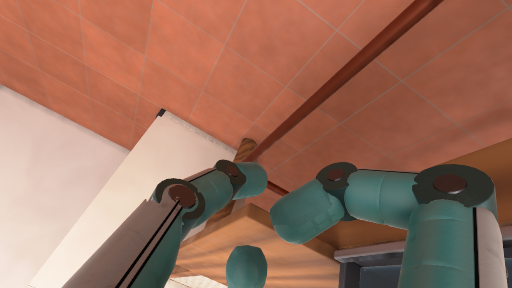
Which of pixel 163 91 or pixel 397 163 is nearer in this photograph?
pixel 397 163

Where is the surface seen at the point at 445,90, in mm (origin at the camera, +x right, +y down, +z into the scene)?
(658, -186, 852)

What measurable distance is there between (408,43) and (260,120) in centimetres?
68.3

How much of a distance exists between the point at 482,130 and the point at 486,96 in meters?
0.167

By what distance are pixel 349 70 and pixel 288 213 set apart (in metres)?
0.684

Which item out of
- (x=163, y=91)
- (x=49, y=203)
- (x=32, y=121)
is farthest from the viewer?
(x=32, y=121)

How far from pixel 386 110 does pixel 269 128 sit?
21.14 inches

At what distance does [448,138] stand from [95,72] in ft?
5.658

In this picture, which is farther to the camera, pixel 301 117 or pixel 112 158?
pixel 112 158

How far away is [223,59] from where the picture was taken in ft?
3.359

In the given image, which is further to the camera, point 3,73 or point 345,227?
point 3,73

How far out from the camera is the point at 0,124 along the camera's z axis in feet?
5.351

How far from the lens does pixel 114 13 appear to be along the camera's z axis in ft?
3.306

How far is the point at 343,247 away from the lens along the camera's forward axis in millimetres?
228

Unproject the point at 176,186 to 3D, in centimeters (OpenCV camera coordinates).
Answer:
(-2.7, 1.5, 8.5)

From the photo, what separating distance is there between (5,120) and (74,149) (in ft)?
1.454

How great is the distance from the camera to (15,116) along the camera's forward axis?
1690 millimetres

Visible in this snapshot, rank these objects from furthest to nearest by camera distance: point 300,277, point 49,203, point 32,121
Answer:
point 32,121 > point 49,203 > point 300,277

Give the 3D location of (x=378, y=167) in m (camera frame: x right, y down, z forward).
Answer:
(0.624, 0.120, 1.251)

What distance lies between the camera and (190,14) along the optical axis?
35.96 inches

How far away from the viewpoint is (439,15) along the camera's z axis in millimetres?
695

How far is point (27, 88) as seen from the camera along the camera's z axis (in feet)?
5.488

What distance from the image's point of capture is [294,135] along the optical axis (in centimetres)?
125.2
